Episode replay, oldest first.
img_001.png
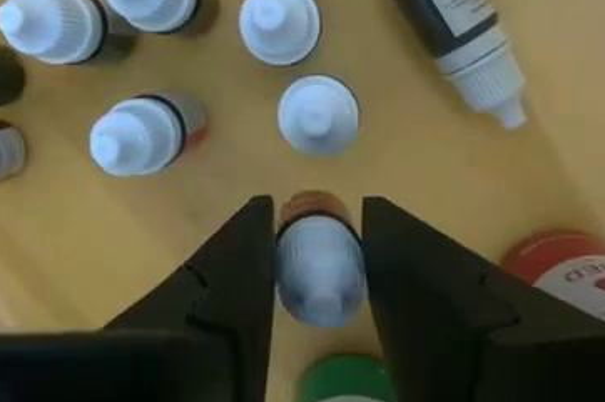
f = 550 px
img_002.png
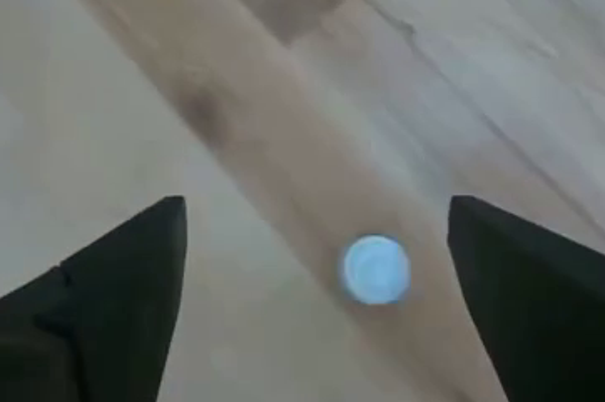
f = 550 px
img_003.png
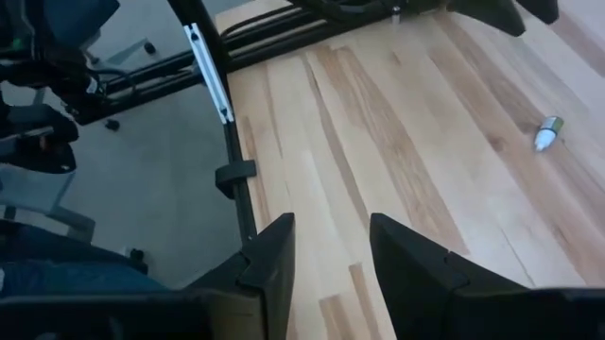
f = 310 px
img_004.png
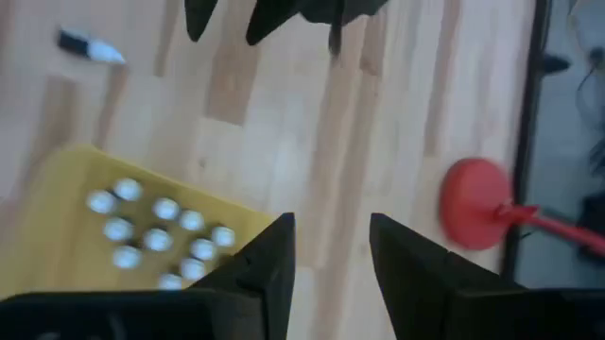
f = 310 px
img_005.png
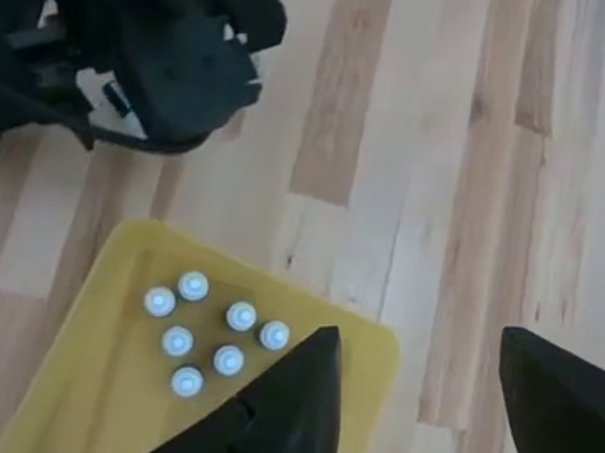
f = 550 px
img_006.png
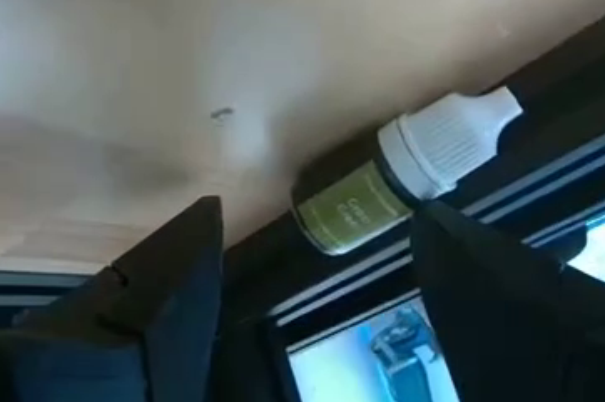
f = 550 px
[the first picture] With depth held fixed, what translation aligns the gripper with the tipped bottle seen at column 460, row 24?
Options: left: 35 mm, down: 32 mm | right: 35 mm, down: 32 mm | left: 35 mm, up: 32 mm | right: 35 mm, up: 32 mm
right: 35 mm, up: 32 mm
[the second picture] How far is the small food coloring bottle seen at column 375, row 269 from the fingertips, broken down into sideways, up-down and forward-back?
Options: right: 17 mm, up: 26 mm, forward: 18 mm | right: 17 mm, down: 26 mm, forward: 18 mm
right: 17 mm, down: 26 mm, forward: 18 mm
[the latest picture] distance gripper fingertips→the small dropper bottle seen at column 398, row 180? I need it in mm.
17 mm
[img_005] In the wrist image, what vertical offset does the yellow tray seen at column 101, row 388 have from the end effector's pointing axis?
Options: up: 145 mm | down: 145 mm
down: 145 mm
